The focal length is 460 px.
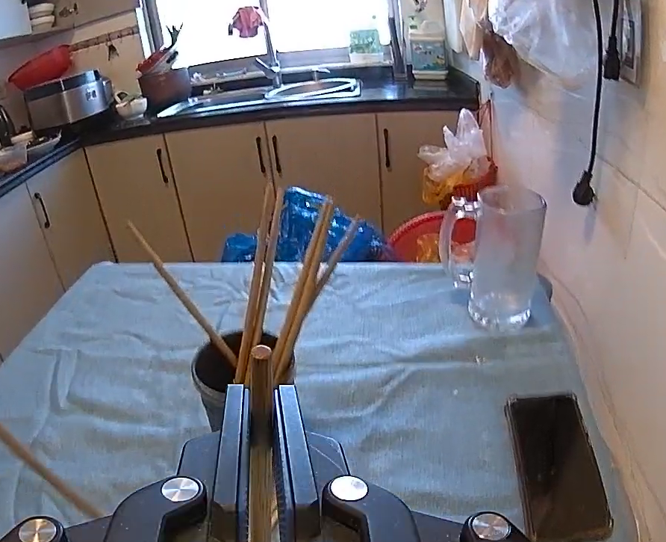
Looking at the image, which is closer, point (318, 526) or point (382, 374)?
point (318, 526)

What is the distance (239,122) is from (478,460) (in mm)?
1343

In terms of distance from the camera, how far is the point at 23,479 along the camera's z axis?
0.338 metres

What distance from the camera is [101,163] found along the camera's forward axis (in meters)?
1.546

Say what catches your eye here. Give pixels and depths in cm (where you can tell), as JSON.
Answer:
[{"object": "dark phone", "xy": [557, 466], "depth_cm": 34.4}, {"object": "cloth", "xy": [83, 361], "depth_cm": 49.6}, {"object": "dark cup", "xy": [221, 368], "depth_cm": 36.8}, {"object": "glass mug", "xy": [505, 264]}]

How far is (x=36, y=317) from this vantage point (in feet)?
4.172

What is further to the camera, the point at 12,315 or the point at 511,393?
the point at 12,315

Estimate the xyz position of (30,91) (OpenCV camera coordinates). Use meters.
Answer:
(-1.131, -0.710, 1.383)

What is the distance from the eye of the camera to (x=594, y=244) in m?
0.644

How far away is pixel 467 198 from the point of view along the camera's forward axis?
1.261 m

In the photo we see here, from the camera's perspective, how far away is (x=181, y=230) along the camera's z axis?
1671 mm

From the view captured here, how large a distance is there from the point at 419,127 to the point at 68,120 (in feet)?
4.112

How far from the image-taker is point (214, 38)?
1.870 m

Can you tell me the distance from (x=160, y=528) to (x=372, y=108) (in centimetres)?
146.6

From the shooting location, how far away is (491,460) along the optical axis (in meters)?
0.367

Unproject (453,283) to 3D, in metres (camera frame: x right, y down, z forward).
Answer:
(0.164, 0.017, 0.609)

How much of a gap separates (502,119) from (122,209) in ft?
4.561

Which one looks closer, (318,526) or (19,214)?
(318,526)
